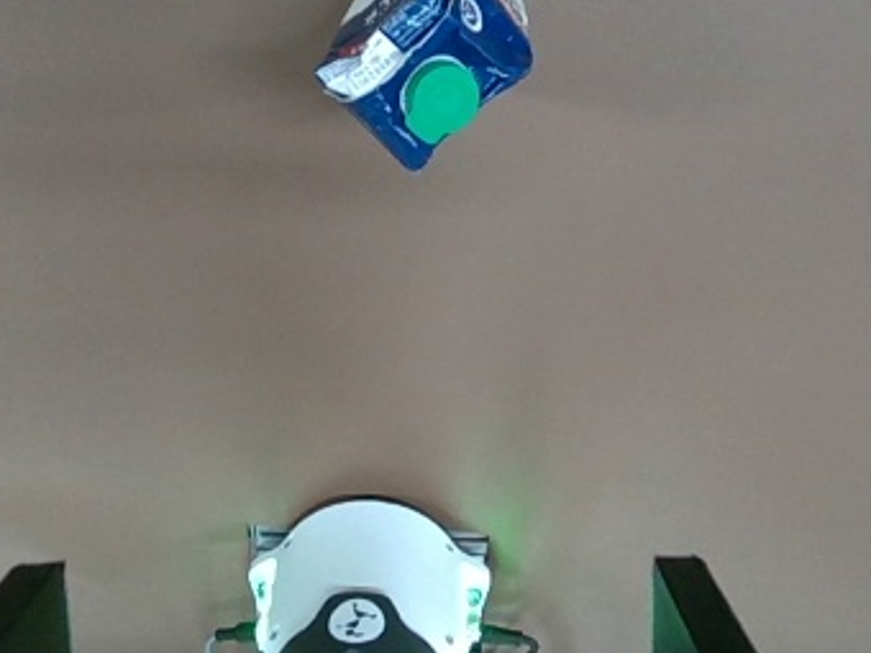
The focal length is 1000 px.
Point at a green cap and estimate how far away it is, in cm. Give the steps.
Pixel: (439, 96)
Endpoints: (410, 128), (468, 70)
Apparent size = √((468 − 410)² + (128 − 70)²) = 82 px
Physical size ≈ 3.5 cm
Depth = focal length × physical size / apparent size = 1000 × 3.5 / 82 = 42.7 cm
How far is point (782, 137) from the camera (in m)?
0.638
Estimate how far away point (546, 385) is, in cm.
71.6
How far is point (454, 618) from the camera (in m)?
0.708
